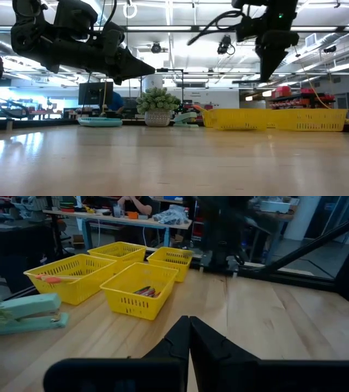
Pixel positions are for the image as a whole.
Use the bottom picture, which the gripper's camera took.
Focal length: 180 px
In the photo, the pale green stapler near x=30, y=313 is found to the left of the gripper.
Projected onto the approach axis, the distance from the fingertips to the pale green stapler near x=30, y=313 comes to 0.144 meters.
